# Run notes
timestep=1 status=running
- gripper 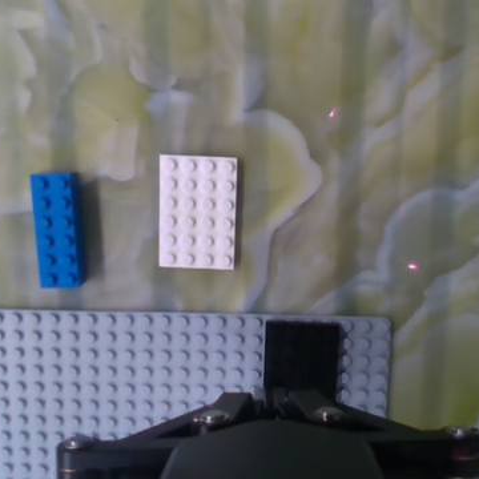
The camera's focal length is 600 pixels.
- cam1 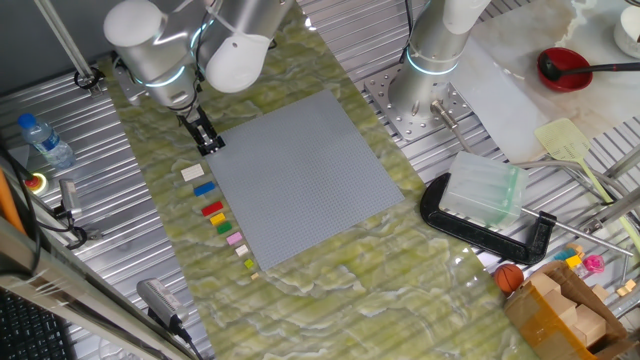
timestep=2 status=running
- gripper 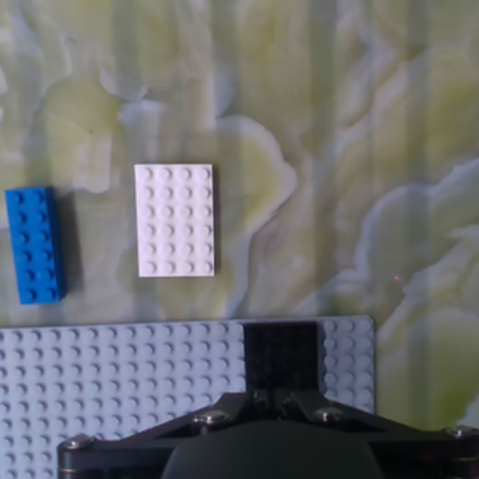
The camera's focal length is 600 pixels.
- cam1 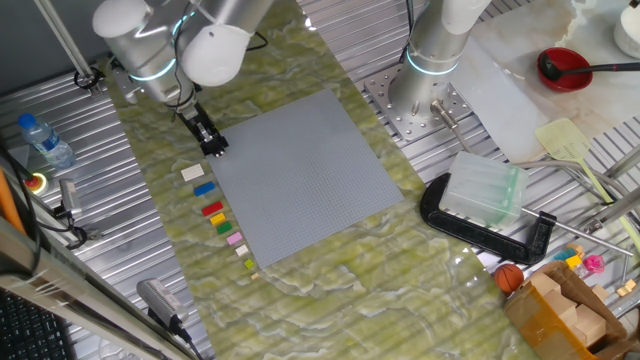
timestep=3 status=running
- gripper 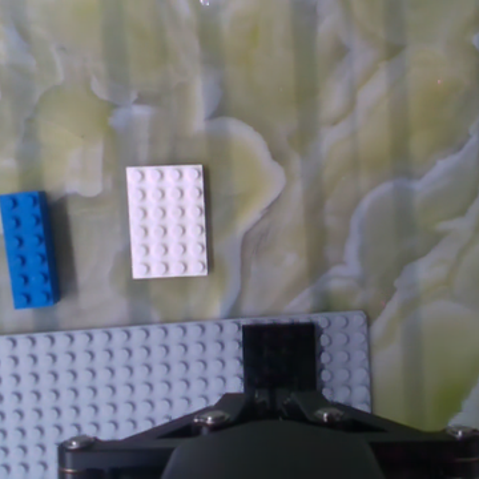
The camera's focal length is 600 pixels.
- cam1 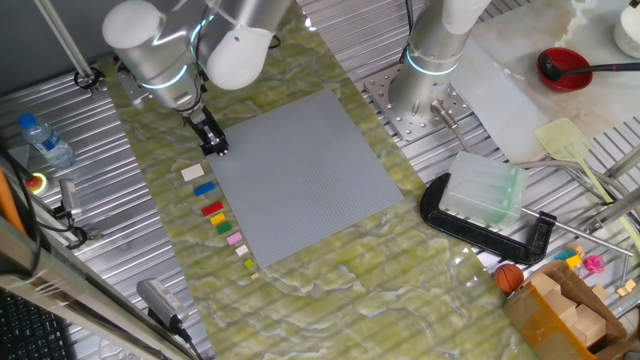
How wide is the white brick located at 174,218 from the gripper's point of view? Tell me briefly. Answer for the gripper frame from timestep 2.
Around 3.3 centimeters across.
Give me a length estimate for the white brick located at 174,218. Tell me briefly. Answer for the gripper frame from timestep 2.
Looks like 4.7 centimeters.
